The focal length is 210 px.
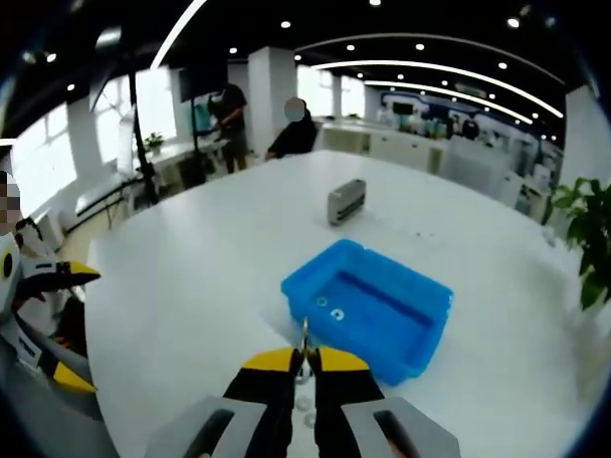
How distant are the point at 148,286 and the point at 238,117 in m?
2.33

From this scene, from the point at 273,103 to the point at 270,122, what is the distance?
1.141 ft

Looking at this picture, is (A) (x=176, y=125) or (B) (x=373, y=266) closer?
(B) (x=373, y=266)

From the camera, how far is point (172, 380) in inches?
6.14

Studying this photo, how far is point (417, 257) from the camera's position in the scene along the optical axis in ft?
1.10

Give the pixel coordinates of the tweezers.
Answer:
(303, 336)

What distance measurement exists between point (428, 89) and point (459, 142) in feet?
15.65

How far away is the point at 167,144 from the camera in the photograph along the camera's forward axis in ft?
10.82

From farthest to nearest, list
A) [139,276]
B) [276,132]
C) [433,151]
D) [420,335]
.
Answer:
[276,132] → [433,151] → [139,276] → [420,335]

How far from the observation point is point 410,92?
4.26 m

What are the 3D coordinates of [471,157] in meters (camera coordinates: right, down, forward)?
(1.045, -0.476, 0.989)

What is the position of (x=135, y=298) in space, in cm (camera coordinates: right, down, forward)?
(-27.9, 10.8, 25.2)

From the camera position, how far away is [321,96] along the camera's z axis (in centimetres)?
474.0

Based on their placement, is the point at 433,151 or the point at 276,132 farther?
the point at 276,132

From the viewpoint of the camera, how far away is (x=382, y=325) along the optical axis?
225 mm

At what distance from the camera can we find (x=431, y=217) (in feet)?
1.52

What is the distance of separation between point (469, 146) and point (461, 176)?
0.21 m

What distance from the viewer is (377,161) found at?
93.8cm
